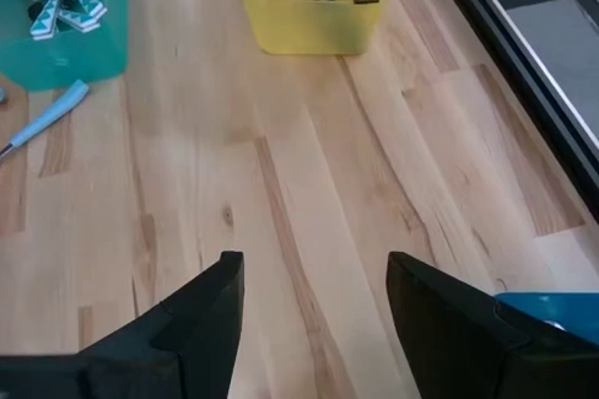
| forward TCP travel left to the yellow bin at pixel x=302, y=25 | 298 millimetres |
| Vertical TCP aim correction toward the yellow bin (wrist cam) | up |
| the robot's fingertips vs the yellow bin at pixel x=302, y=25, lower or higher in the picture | lower |
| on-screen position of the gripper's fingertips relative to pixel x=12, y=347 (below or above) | above |
